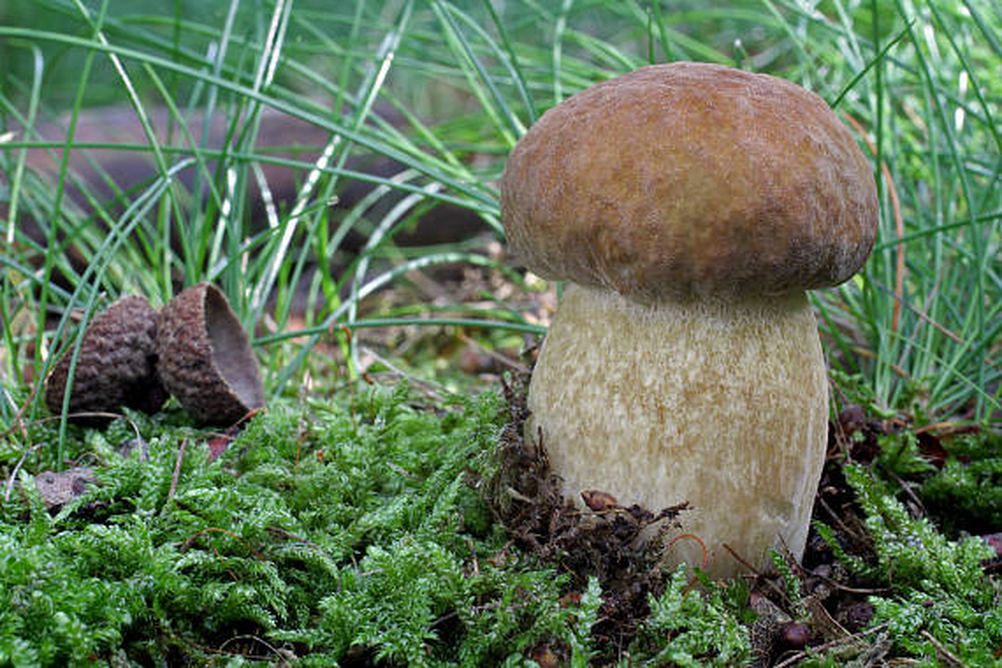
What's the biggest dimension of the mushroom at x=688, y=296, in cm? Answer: 7.4 cm.
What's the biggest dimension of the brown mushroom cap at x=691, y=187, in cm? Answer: 5.1 cm.
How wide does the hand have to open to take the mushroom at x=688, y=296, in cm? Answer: 4.4 cm.
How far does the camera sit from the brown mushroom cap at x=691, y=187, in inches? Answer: 5.4 in.
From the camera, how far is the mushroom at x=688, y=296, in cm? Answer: 14.6 cm.
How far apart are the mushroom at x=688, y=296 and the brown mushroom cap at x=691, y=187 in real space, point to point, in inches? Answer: 0.7 in.
